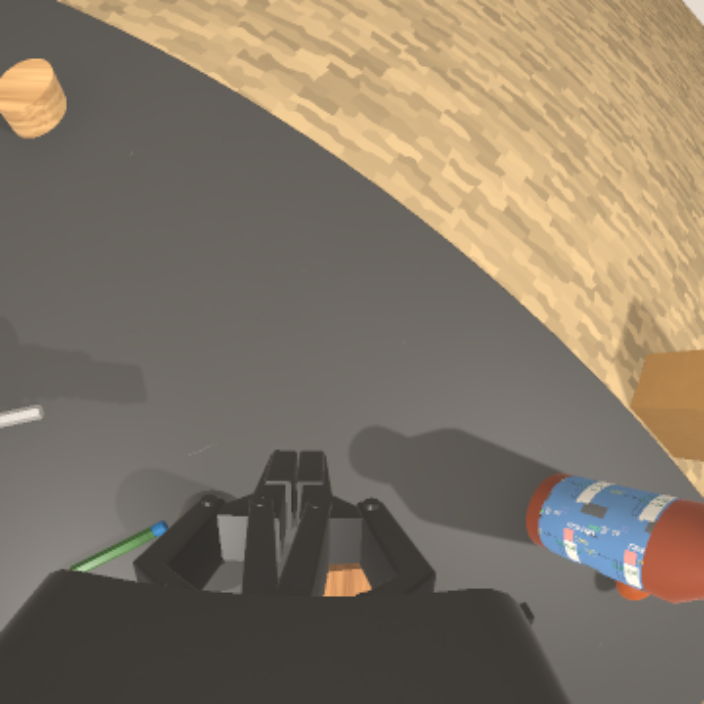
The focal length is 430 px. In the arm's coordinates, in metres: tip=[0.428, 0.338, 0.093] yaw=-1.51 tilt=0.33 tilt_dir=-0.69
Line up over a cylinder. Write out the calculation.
Cylinder: pixel (30, 98)
Going straight down, the gripper lands at: (272, 440)
Offset right in the image ≈ -0.162 m
Offset up in the image ≈ 0.198 m
Image right, in the arm's axes = (cos(yaw), sin(yaw)) = (cos(-1.51), sin(-1.51)) = (0.061, -0.998)
Image up, in the arm's axes = (-sin(yaw), cos(yaw)) = (0.998, 0.061)
Move = offset right × image right + offset up × image up = -0.162 × (0.061, -0.998) + 0.198 × (0.998, 0.061) = (0.188, 0.174) m
New position = tip + move = (0.428, 0.338) + (0.188, 0.174) = (0.616, 0.512) m
Distance to move = √(0.188² + 0.174²) = 0.256 m
Lined up before moving (within 0.02 m)? 0.256 ≥ 0.02, so no
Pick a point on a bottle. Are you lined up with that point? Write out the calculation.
Bottle: pixel (650, 540)
Going straight down, the gripper lands at: (272, 440)
Offset right in the image ≈ 0.189 m
Offset up in the image ≈ -0.056 m
Image right, in the arm's axes = (cos(yaw), sin(yaw)) = (cos(-1.51), sin(-1.51)) = (0.061, -0.998)
Image up, in the arm's axes = (-sin(yaw), cos(yaw)) = (0.998, 0.061)
Move = offset right × image right + offset up × image up = 0.189 × (0.061, -0.998) + (-0.056) × (0.998, 0.061) = (-0.044, -0.192) m
New position = tip + move = (0.428, 0.338) + (-0.044, -0.192) = (0.384, 0.146) m
Distance to move = √((-0.044)² + (-0.192)²) = 0.197 m
Lined up (within 0.02 m)? 0.197 ≥ 0.02, so no
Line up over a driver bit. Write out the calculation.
Driver bit: pixel (0, 419)
Going straight down, the gripper lands at: (272, 440)
Offset right in the image ≈ -0.164 m
Offset up in the image ≈ 0.008 m
Image right, in the arm's axes = (cos(yaw), sin(yaw)) = (cos(-1.51), sin(-1.51)) = (0.061, -0.998)
Image up, in the arm's axes = (-sin(yaw), cos(yaw)) = (0.998, 0.061)
Move = offset right × image right + offset up × image up = -0.164 × (0.061, -0.998) + 0.008 × (0.998, 0.061) = (-0.002, 0.164) m
New position = tip + move = (0.428, 0.338) + (-0.002, 0.164) = (0.426, 0.502) m
Distance to move = √((-0.002)² + 0.164²) = 0.164 m
Lined up before moving (within 0.02 m)? 0.164 ≥ 0.02, so no
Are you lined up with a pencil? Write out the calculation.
Pencil: pixel (122, 548)
Going straight down, the gripper lands at: (272, 440)
Offset right in the image ≈ -0.089 m
Offset up in the image ≈ -0.065 m
Image right, in the arm's axes = (cos(yaw), sin(yaw)) = (cos(-1.51), sin(-1.51)) = (0.061, -0.998)
Image up, in the arm's axes = (-sin(yaw), cos(yaw)) = (0.998, 0.061)
Move = offset right × image right + offset up × image up = -0.089 × (0.061, -0.998) + (-0.065) × (0.998, 0.061) = (-0.070, 0.085) m
New position = tip + move = (0.428, 0.338) + (-0.070, 0.085) = (0.358, 0.423) m
Distance to move = √((-0.070)² + 0.085²) = 0.110 m
Lined up (within 0.02 m)? 0.110 ≥ 0.02, so no
